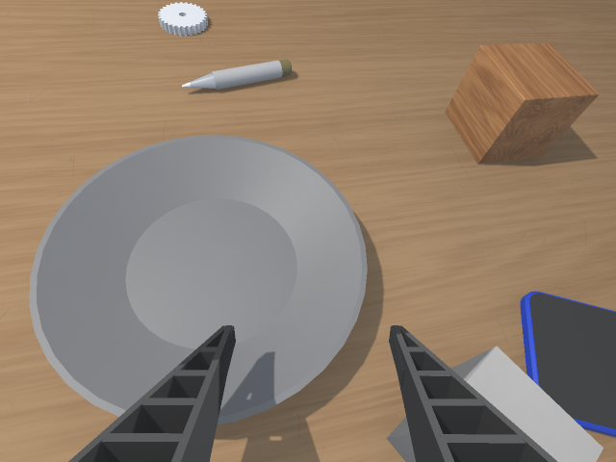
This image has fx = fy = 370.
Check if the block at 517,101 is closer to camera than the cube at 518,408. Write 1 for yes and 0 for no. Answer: 0
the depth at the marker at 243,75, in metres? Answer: 0.299m
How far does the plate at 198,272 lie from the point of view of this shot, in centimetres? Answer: 21.0cm
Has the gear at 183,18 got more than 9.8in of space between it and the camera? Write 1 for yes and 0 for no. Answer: 1
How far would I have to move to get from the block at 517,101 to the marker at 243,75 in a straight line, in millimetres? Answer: 204mm
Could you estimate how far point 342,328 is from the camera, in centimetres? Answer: 18.2cm
